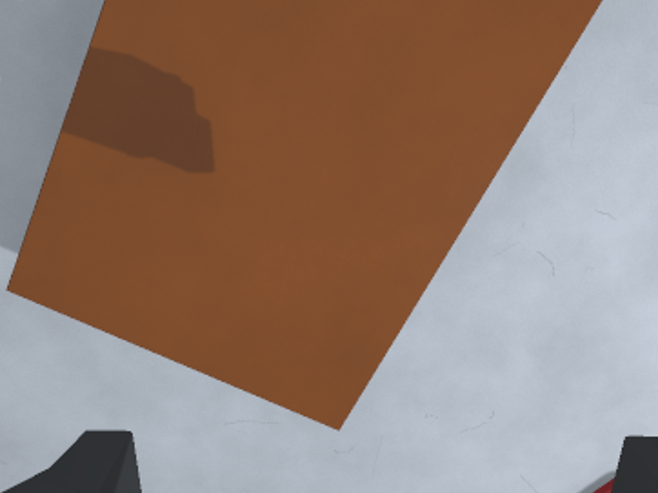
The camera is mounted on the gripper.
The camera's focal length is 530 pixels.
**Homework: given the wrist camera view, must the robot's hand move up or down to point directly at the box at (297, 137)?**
Pointing the TCP at the box means moving it in the image up.

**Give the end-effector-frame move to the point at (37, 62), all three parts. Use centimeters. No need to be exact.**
My fingers reach the point at (37, 62) once I move 13 cm to the left, 8 cm up and 15 cm forward.

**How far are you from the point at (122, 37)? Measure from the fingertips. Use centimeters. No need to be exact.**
The separation between the fingertips and the point at (122, 37) measures 17 cm.

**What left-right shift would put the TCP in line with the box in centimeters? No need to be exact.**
The arm's lateral step to align the jaws with the box is 2 cm to the left.

